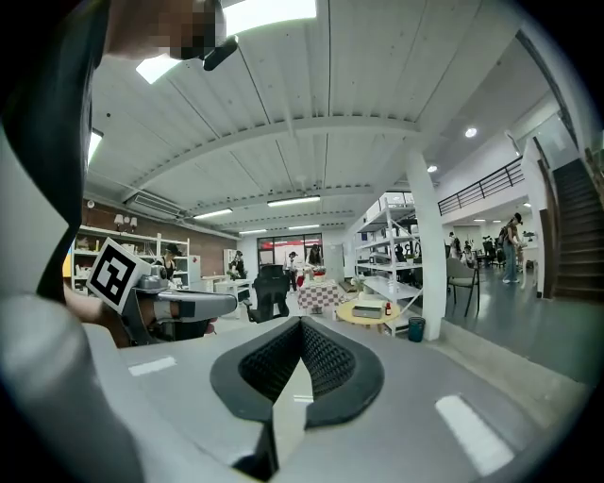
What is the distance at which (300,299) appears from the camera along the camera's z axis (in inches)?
89.38

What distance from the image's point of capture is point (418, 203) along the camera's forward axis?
1593 millimetres

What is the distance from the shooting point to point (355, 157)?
2.129 meters

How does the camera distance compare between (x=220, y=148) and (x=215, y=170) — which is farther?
(x=215, y=170)

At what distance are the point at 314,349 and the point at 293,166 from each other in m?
2.735

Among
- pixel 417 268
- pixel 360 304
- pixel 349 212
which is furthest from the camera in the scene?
pixel 349 212

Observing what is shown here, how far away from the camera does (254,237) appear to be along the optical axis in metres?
5.135

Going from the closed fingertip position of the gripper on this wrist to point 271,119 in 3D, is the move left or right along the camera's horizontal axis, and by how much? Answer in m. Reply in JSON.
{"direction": "left", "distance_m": 0.353}

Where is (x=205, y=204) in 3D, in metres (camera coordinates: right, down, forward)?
(-2.693, -1.148, 3.455)

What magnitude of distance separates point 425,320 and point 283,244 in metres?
4.382

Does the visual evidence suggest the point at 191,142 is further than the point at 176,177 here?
No

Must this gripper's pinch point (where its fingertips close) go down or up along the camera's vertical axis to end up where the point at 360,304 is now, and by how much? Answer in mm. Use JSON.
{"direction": "down", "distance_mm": 484}

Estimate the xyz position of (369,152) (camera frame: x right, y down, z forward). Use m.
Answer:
(1.130, -1.543, 1.979)

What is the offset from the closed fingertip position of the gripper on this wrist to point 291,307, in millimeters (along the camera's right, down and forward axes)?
(-248, 1490, 3251)

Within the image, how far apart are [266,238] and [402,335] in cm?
469.2

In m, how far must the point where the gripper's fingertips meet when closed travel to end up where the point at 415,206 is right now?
2.313

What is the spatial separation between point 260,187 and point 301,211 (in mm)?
2017

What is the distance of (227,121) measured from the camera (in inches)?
49.73

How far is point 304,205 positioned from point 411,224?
20.053ft

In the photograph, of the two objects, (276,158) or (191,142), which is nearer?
(191,142)

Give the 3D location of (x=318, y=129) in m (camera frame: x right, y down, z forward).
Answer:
(0.196, -1.327, 1.360)

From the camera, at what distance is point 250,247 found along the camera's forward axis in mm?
5123

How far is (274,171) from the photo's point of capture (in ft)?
8.102

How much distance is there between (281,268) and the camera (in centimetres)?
187.9

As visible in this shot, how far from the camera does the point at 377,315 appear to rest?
998 millimetres

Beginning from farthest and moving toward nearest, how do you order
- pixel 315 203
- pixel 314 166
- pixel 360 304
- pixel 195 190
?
pixel 315 203 > pixel 195 190 > pixel 314 166 > pixel 360 304

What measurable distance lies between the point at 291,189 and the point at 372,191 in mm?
1959
